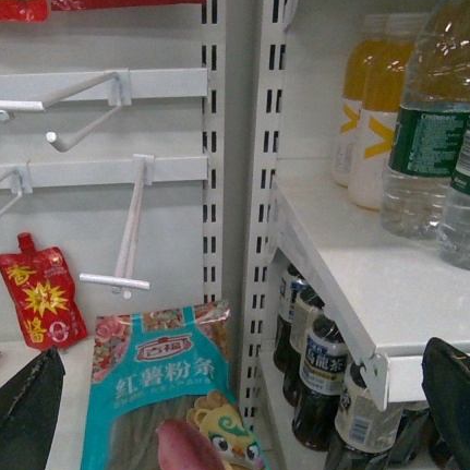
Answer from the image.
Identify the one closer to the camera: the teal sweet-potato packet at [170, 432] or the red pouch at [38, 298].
The teal sweet-potato packet.

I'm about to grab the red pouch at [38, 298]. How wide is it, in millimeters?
88 millimeters.

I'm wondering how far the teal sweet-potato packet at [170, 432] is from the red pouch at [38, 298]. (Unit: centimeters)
28.1 centimeters.

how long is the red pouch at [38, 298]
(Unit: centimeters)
17.5 centimeters.

